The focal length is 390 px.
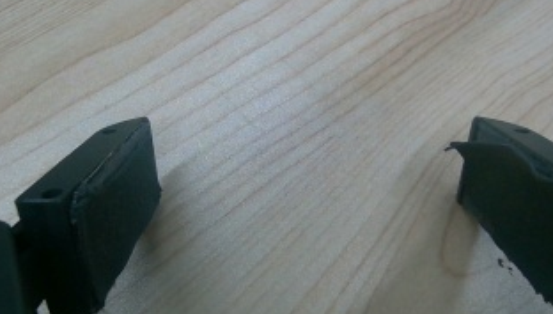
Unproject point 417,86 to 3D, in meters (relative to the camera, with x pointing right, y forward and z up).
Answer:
(0.043, 0.116, 0.022)

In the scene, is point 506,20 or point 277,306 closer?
point 277,306

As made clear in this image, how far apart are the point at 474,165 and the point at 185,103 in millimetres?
79

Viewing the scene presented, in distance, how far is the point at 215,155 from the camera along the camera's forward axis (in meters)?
0.108

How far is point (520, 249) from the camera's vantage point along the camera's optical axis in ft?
0.247

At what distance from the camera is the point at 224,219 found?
101 millimetres

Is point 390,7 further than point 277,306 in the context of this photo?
Yes

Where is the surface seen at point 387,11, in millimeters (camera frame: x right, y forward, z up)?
(37, 127, 49)

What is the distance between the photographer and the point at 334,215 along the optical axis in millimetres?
101

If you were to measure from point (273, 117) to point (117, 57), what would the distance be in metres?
0.054

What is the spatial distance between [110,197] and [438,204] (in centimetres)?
8.0

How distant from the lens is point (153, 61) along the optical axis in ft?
0.394

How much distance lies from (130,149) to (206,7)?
69mm

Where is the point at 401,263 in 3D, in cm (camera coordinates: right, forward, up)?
(3.1, 9.6, -2.7)

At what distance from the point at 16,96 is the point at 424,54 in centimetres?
12.6

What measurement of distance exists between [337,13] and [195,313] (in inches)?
3.94

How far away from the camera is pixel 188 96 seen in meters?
0.115

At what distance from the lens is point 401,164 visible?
0.348ft

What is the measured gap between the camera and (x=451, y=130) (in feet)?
0.361

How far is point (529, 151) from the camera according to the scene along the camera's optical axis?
73 millimetres

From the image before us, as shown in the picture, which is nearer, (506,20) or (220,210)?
(220,210)
